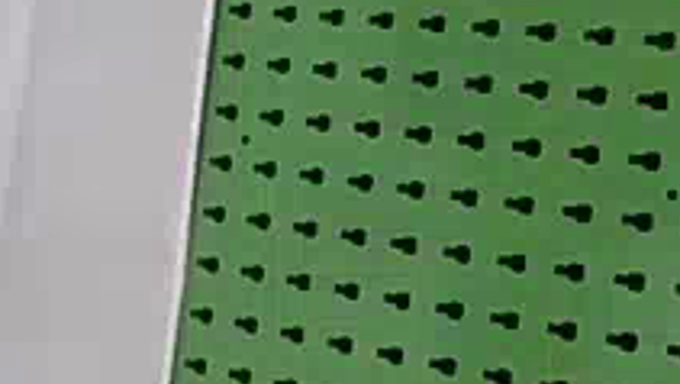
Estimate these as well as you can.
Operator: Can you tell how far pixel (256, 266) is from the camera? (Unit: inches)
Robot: 27.4 inches.
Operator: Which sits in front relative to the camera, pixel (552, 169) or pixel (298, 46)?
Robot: Pixel (552, 169).
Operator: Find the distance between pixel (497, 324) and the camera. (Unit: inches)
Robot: 23.2 inches.
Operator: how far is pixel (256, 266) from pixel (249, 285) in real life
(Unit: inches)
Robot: 0.8 inches.
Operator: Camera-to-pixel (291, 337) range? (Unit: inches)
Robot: 26.9 inches.
